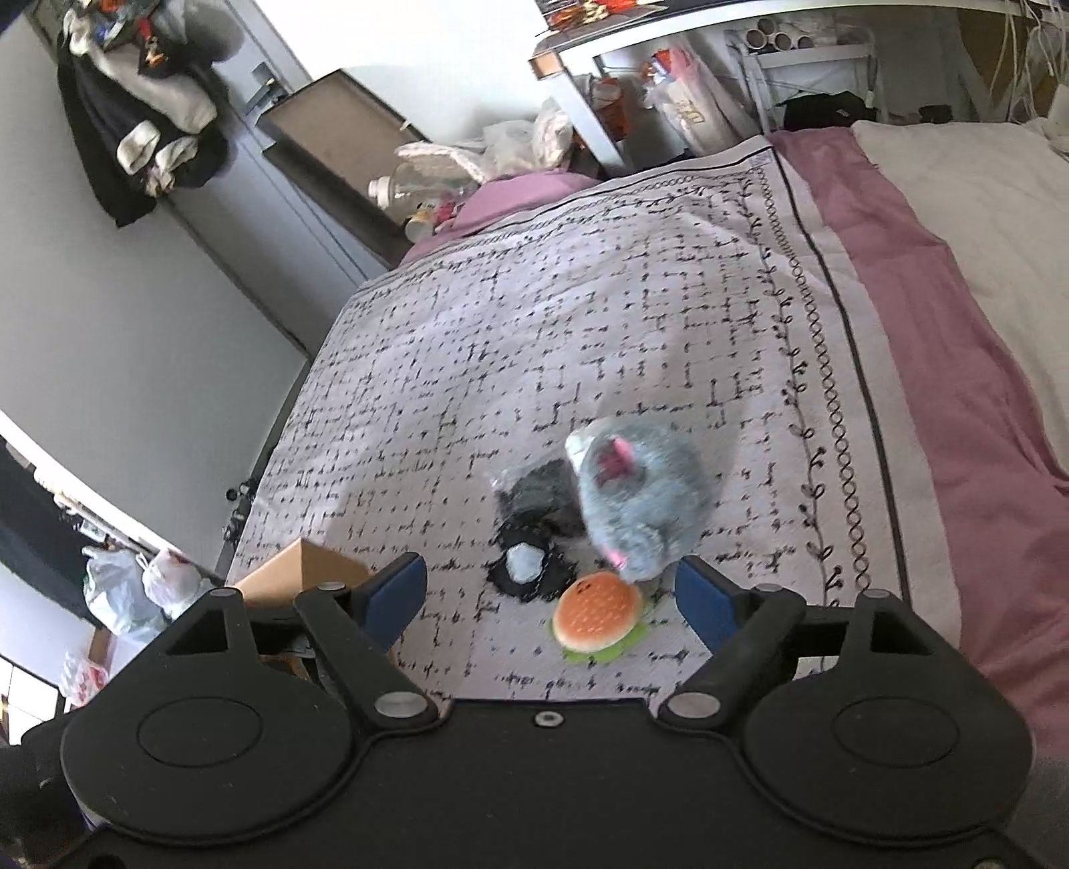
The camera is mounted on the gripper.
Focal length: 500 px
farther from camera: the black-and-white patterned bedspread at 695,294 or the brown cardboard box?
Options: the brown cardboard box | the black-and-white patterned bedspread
the black-and-white patterned bedspread
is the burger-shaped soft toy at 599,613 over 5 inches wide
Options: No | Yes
No
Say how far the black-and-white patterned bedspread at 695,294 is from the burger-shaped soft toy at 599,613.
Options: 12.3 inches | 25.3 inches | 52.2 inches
12.3 inches
